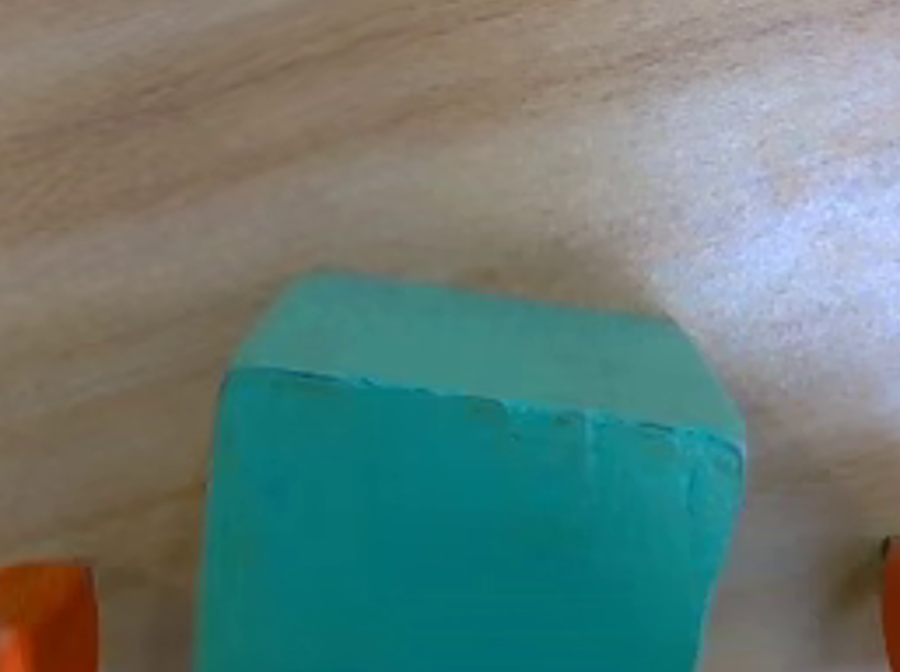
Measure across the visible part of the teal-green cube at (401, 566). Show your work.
Real size ≈ 4.0 cm
Endpoints: (206, 540), (709, 609)
Size in the image = √((709 − 206)² + (609 − 540)²) = 508 px
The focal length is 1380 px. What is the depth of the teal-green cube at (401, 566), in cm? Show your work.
Distance = focal length × real size ÷ size in the image = 1380 × 4.0 ÷ 508 = 10.9 cm
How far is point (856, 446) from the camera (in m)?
0.144
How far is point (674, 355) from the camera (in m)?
0.125
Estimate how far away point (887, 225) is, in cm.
13.6
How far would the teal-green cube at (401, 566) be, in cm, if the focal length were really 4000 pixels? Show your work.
Distance = focal length × real size ÷ size in the image = 4000 × 4.0 ÷ 508 = 31.5 cm
